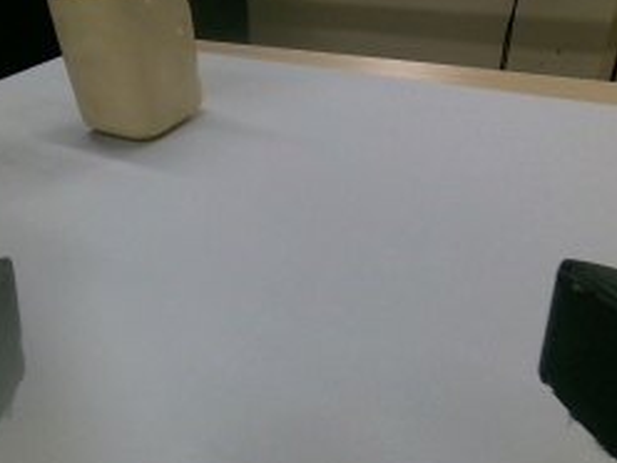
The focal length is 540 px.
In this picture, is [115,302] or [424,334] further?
[115,302]

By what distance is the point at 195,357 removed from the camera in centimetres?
22.5

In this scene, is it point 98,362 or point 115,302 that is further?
point 115,302

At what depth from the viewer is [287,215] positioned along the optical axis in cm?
31.2

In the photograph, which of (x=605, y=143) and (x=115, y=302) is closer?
(x=115, y=302)

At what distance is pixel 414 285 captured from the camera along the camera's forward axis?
0.843 ft

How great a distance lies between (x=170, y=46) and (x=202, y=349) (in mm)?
253

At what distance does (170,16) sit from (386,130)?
176 mm

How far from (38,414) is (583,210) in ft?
0.911

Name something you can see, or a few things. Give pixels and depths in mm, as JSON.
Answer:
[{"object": "cream square cup", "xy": [130, 56], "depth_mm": 365}]

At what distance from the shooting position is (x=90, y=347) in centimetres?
23.1

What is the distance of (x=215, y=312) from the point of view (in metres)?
0.248

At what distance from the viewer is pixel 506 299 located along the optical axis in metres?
0.246

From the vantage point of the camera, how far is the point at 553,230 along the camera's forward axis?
28.7cm

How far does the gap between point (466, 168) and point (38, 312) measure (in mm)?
257

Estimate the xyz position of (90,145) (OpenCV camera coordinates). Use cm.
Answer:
(-17.3, -6.9, 41.2)

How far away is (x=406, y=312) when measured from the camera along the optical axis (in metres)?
0.242

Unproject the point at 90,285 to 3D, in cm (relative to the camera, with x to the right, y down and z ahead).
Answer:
(-11.3, 2.8, 26.7)
